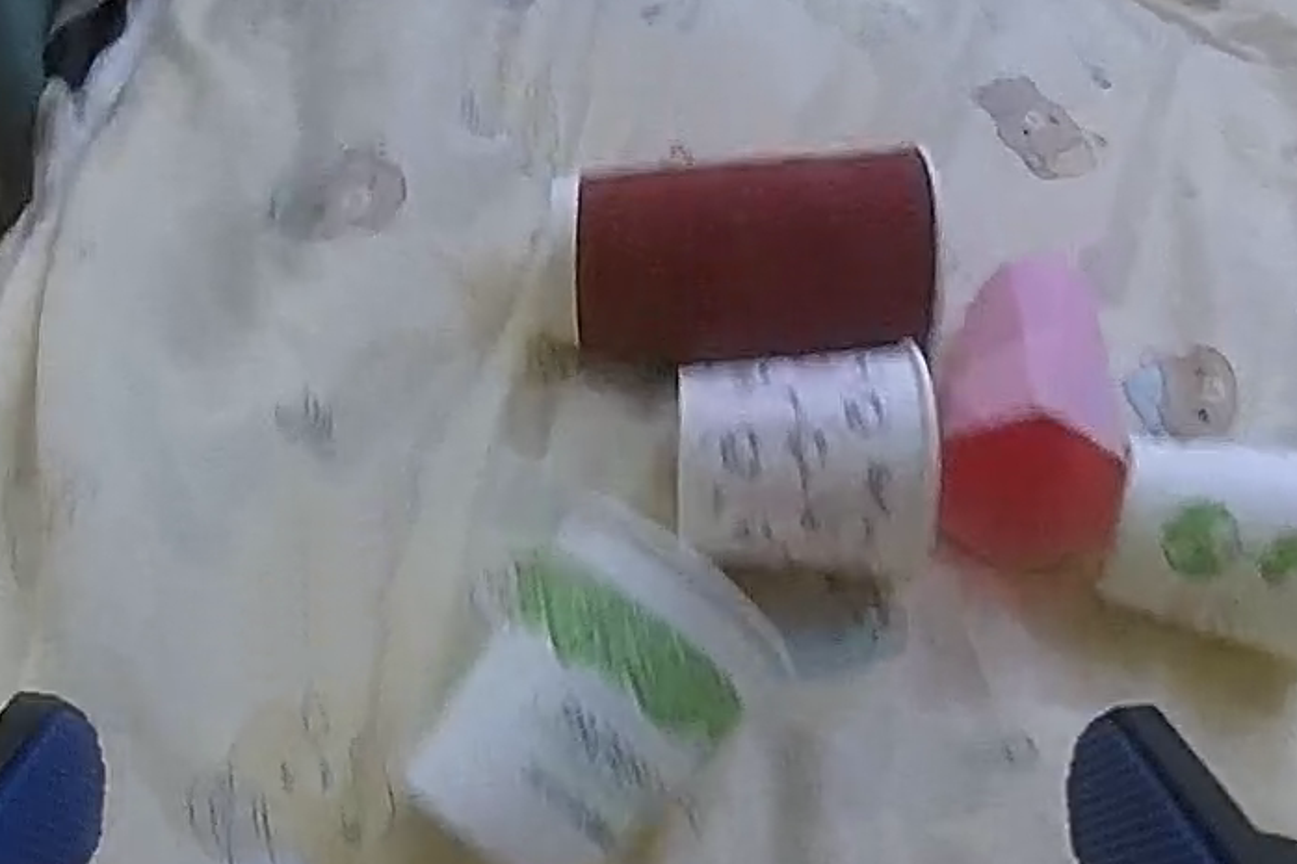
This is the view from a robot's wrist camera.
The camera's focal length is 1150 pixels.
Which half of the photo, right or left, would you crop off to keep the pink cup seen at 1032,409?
left
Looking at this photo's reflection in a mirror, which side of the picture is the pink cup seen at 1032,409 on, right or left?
left
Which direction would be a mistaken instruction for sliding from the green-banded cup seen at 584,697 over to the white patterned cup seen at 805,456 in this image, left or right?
left
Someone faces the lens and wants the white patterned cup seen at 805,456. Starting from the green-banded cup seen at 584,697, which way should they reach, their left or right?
left
